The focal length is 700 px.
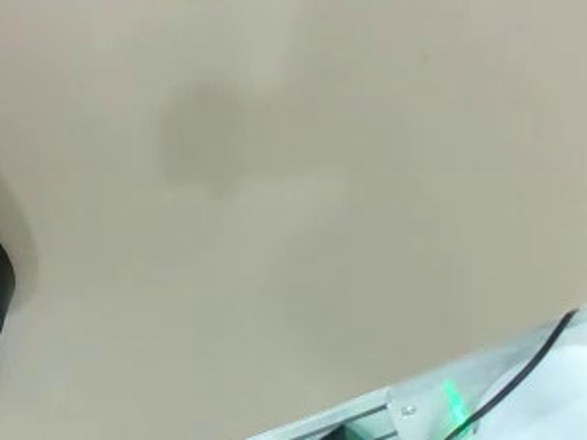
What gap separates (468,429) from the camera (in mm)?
503

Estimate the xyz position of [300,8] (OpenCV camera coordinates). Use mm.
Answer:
(3, -85, 274)

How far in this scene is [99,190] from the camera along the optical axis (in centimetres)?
29.7

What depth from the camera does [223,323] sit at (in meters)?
0.329

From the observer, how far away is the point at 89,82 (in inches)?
10.95

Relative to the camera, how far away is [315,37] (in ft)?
0.914

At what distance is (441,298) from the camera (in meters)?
0.331

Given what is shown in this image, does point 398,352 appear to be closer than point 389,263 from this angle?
No

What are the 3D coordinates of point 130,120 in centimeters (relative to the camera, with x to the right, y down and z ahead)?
(-6.7, -4.2, 28.6)

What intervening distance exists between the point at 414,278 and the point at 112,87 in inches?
6.33

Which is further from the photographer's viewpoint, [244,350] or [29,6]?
[244,350]

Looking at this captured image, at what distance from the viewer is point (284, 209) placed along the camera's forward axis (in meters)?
0.308

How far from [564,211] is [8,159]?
0.254 m

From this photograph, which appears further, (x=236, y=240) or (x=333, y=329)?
(x=333, y=329)

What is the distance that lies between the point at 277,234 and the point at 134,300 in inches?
2.91

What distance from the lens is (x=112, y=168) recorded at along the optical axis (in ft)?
0.965

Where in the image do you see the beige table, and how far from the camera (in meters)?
[408,64], 0.286 meters

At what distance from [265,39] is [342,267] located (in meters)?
0.109
